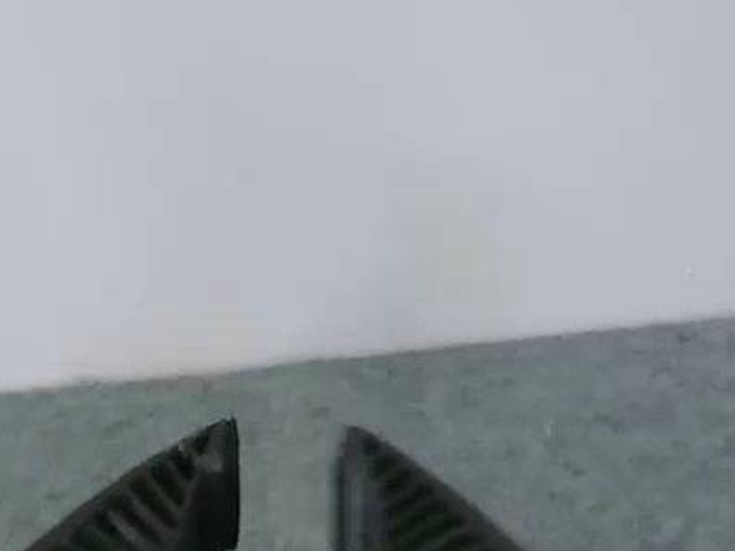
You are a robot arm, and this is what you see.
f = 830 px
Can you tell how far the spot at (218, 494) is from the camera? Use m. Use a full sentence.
The distance from the camera to the spot at (218, 494) is 0.115 m.
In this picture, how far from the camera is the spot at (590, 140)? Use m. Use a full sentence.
In this image, the depth of the spot at (590, 140) is roughly 0.430 m.
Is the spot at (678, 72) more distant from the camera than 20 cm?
yes
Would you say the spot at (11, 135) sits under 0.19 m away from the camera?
no
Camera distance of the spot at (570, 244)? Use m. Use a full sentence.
The depth of the spot at (570, 244) is 0.465 m.
